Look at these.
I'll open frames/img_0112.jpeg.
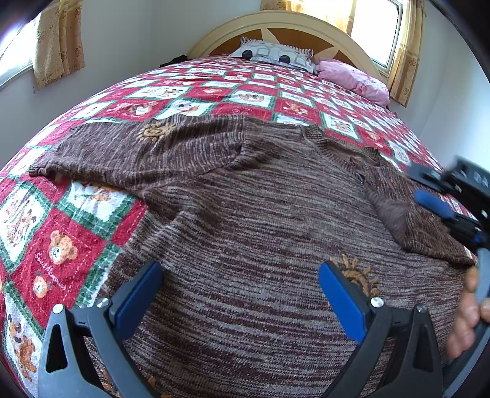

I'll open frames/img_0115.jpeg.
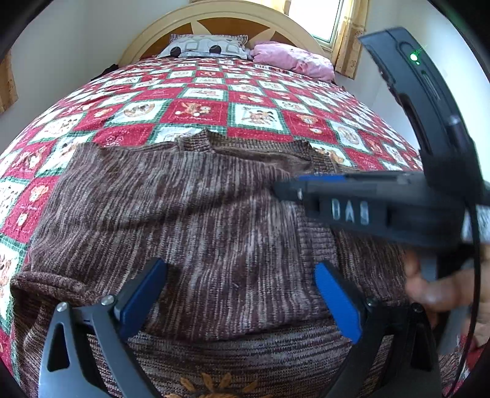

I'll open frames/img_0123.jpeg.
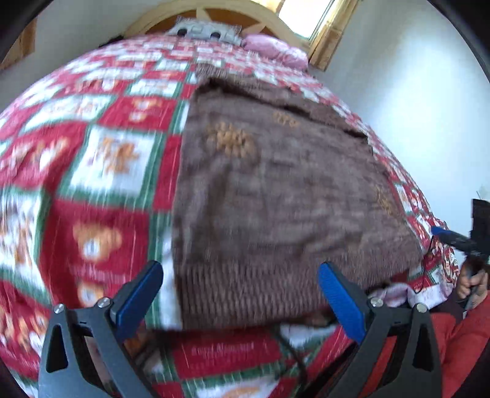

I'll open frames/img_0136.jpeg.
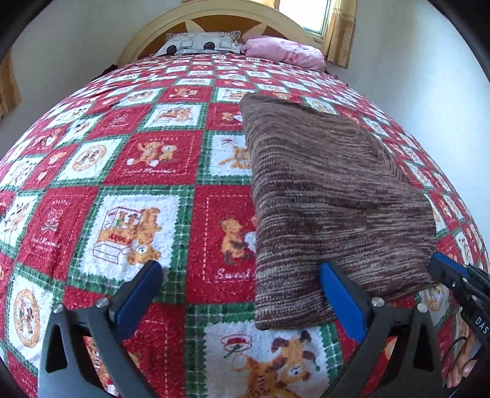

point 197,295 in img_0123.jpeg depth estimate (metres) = 0.11
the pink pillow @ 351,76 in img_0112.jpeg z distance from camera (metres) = 0.86
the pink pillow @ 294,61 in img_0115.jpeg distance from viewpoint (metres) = 0.88
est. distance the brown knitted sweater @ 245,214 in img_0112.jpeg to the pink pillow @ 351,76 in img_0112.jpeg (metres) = 1.38
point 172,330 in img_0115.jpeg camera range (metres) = 0.08
